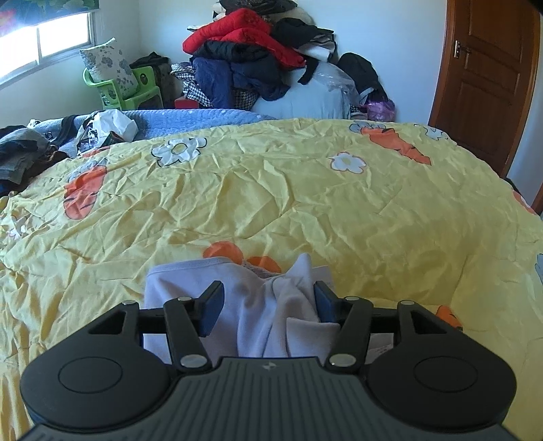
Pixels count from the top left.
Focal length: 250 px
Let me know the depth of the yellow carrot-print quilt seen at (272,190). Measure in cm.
Estimated at 32.5 cm.
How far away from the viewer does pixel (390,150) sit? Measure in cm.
Around 41.8 cm.
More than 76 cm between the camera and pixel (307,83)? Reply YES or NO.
YES.
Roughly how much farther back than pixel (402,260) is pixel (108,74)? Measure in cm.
The gap is 107.4 cm.
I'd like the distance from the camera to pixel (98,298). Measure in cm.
Depth: 20.0 cm.
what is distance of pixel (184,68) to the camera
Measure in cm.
It's 114.2 cm away.
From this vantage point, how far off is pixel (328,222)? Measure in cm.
Its depth is about 28.0 cm.
